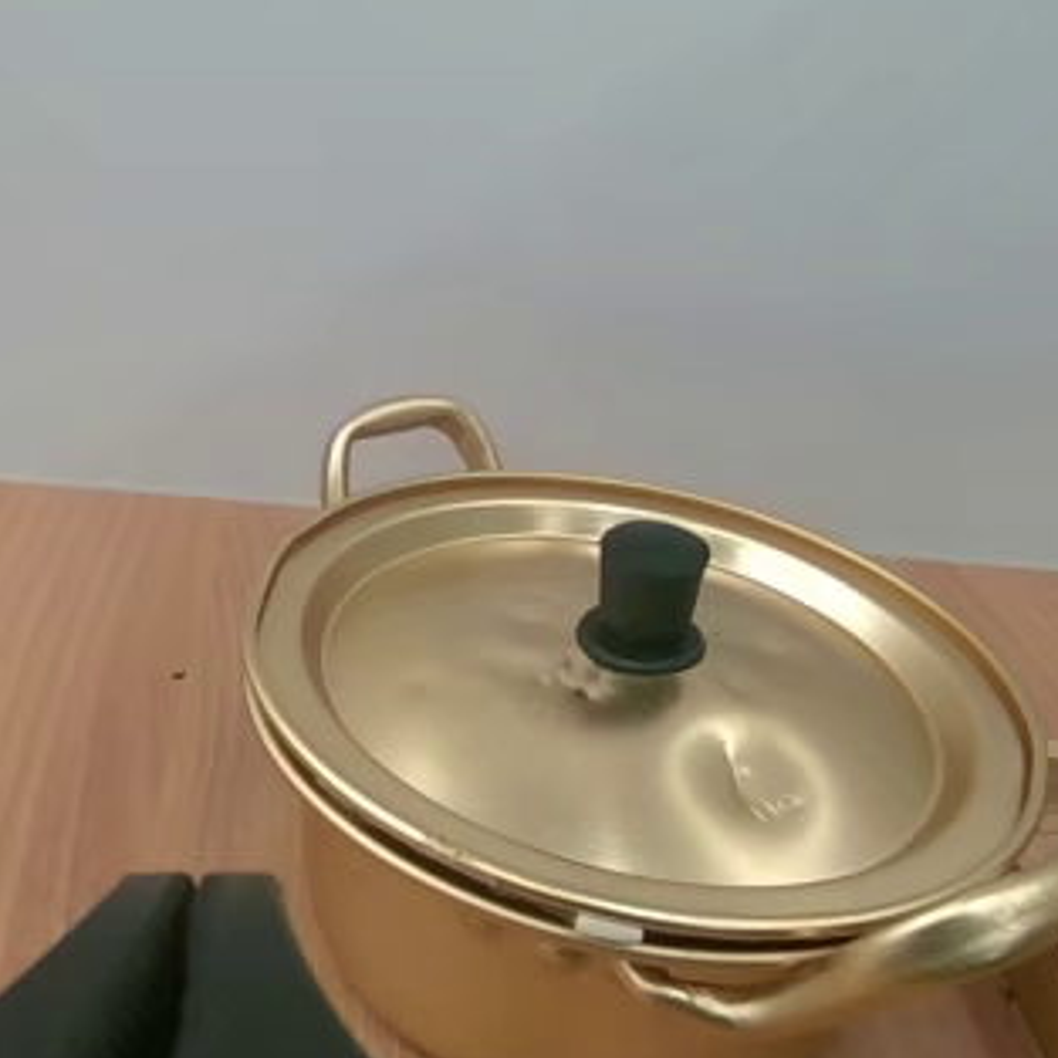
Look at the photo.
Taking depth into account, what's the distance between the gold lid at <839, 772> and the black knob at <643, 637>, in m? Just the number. 0.047
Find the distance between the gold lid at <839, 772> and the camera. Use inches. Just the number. 10.2
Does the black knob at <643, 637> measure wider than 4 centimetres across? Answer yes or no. No.
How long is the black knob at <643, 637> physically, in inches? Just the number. 1.2
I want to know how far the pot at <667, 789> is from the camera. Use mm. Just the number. 249
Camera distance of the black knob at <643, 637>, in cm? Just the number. 27.4
